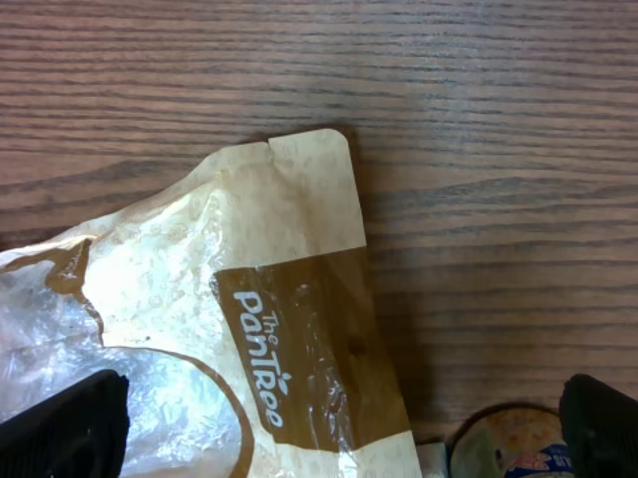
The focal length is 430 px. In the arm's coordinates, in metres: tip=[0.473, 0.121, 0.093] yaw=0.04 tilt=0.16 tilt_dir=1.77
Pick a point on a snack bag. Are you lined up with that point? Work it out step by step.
Snack bag: pixel (209, 280)
Going straight down, the gripper lands at: (360, 292)
Error right in the image ≈ -0.055 m
Error up in the image ≈ 0.001 m
Image right, in the arm's axes = (cos(yaw), sin(yaw)) = (cos(0.04), sin(0.04)) = (0.999, 0.040)
Image up, in the arm's axes = (-sin(yaw), cos(yaw)) = (-0.040, 0.999)
Move = error right × image right + error up × image up = -0.055 × (0.999, 0.040) + 0.001 × (-0.040, 0.999) = (-0.055, -0.001) m
Target = tip + move = (0.473, 0.121) + (-0.055, -0.001) = (0.418, 0.120) m
Distance to move = √((-0.055)² + (-0.001)²) = 0.055 m
Lined up (within 0.02 m)? 0.055 ≥ 0.02, so no
